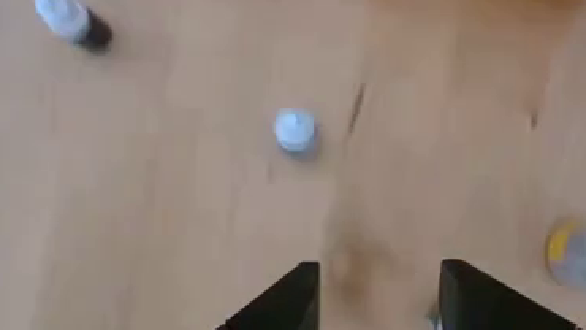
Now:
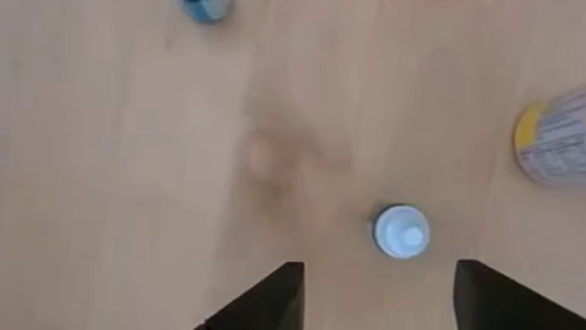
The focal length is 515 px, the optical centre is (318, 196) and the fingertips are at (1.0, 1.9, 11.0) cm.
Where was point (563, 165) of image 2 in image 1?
[584, 284]
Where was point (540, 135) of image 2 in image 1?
[568, 257]
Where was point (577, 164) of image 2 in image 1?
out of view
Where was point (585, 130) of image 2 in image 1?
out of view
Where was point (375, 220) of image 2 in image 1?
[434, 319]
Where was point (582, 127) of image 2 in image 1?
out of view
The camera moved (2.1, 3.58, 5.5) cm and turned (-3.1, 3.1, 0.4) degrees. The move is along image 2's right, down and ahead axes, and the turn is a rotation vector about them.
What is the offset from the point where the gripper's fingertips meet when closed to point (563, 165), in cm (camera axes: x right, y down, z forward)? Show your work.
Match in image 1: (584, 284)
Lens distortion: small
With the camera's turn undone = (584, 284) rotated by (3.1, -3.1, -0.4) degrees = (548, 252)
Disparity in y = 252 − 165 = 87 px
Pixels from centre = 252 − 196 = 56 px
Depth = (focal length × move down − pixels from centre × move ahead) / disparity = (515 × 3.58 − 56 × 5.5) / 87 = (1843.7 − 308) / 87 = 1535.7 / 87 = 17.7 cm
Right of the camera = (x − centre x) × depth / focal length = (563 − 318) × 17.7 / 515 = 8.4 cm
Down from the camera = (y − centre y) × depth / focal length = (165 − 196) × 17.7 / 515 = -1.1 cm
Offset = (right, down, depth) − fingertips = (8.4, -1.1, 17.7) − (1.0, 1.9, 11.0) = (7.4, -3.0, 6.7) cm
Would closing now pinch that exact spot? no
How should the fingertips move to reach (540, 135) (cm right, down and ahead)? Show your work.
Match in image 1: (568, 257)
Lens distortion: small
With the camera's turn undone = (568, 257) rotated by (3.1, -3.1, -0.4) degrees = (534, 226)
Disparity in y = 226 − 135 = 91 px
Pixels from centre = 226 − 196 = 30 px
Depth = (focal length × move down − pixels from centre × move ahead) / disparity = (515 × 3.58 − 30 × 5.5) / 91 = (1843.7 − 165) / 91 = 1678.7 / 91 = 18.4 cm
Right of the camera = (x − centre x) × depth / focal length = (540 − 318) × 18.4 / 515 = 7.9 cm
Down from the camera = (y − centre y) × depth / focal length = (135 − 196) × 18.4 / 515 = -2.2 cm
Offset = (right, down, depth) − fingertips = (7.9, -2.2, 18.4) − (1.0, 1.9, 11.0) = (6.9, -4.1, 7.4) cm
Would closing now pinch that exact spot? no
